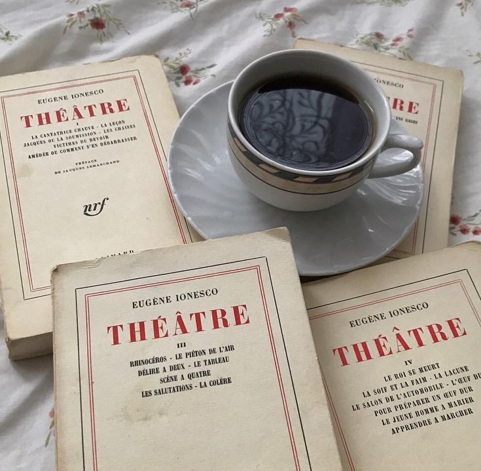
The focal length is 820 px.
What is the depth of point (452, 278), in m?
0.455
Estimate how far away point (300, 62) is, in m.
0.475
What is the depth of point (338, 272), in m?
0.452
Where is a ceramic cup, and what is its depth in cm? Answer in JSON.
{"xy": [315, 181], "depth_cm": 43.1}
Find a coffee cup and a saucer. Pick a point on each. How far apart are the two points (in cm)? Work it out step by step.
Coffee cup: pixel (309, 152), depth ≈ 45.7 cm
Saucer: pixel (250, 213), depth ≈ 47.5 cm
Offset in the image plane ≈ 4.7 cm
Depth offset = 47.5 - 45.7 = 1.8 cm
Distance = sqrt(offset in the image plane^2 + depth offset^2) = sqrt(4.7^2 + 1.8^2) = 5.0 cm
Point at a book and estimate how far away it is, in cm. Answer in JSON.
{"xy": [423, 121], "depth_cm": 53.0}
